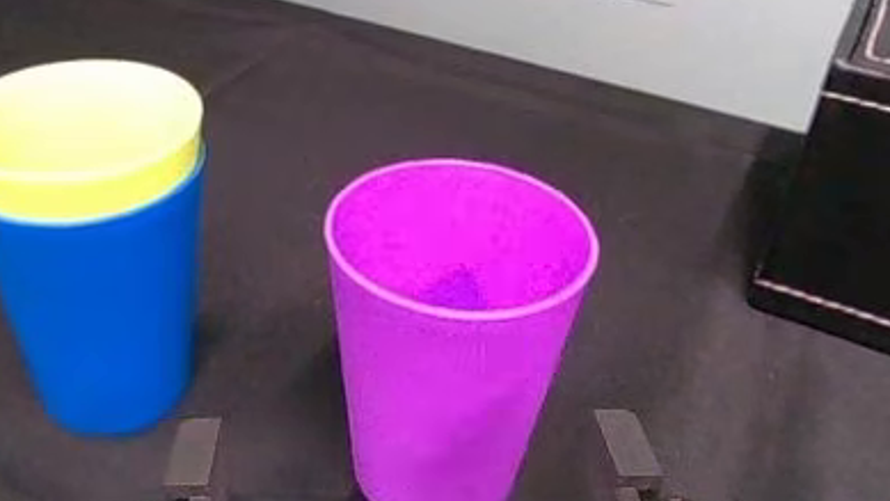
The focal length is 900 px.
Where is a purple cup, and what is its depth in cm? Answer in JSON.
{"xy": [461, 257], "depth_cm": 24.9}
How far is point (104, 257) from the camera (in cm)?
21.6
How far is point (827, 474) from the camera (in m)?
0.255
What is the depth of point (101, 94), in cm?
25.3
